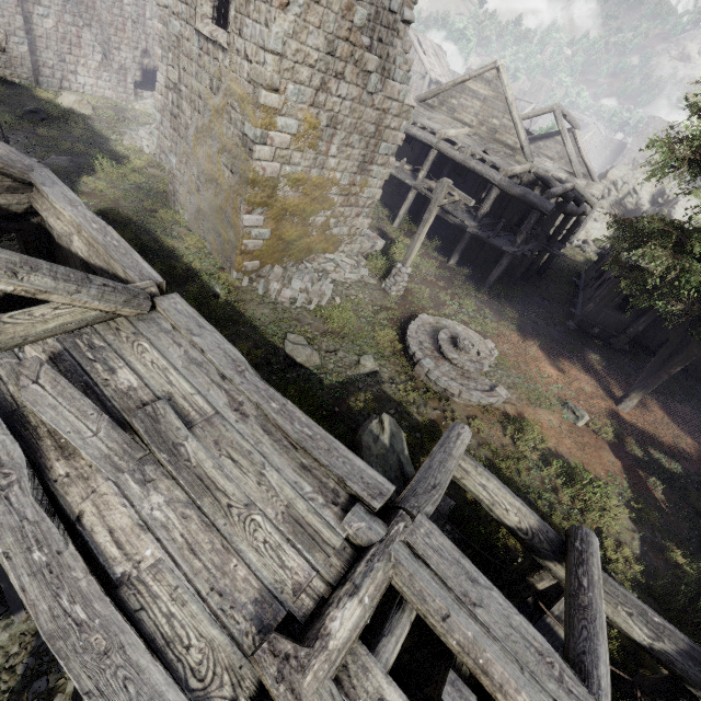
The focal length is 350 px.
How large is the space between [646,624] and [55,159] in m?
22.8

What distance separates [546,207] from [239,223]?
531 inches

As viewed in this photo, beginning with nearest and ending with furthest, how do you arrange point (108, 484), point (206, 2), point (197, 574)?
point (197, 574) → point (108, 484) → point (206, 2)

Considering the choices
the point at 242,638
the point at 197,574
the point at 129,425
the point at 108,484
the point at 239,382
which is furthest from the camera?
the point at 239,382

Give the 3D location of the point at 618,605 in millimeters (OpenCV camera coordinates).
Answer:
(3776, 3590, 4941)

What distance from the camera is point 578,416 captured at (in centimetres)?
1205

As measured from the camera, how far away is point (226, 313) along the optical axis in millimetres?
10922

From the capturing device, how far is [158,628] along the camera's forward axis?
107 inches

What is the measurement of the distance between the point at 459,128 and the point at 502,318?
10842 mm

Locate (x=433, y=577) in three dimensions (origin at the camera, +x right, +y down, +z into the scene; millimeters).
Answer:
(823, 2263, 3490)

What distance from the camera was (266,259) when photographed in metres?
12.9

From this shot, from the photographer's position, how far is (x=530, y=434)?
10.7 meters

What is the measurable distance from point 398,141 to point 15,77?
23.4 meters

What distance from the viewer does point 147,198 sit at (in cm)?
1511

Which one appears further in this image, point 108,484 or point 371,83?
point 371,83

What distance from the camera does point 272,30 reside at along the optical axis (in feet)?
27.1

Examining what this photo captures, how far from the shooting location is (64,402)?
359 centimetres

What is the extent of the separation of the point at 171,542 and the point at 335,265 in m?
12.9

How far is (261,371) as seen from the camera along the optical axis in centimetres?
966

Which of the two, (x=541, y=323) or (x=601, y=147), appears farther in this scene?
(x=601, y=147)

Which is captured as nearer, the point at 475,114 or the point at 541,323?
the point at 541,323

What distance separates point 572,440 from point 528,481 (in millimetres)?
3053

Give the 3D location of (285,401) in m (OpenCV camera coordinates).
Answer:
(-0.86, 0.67, 4.61)
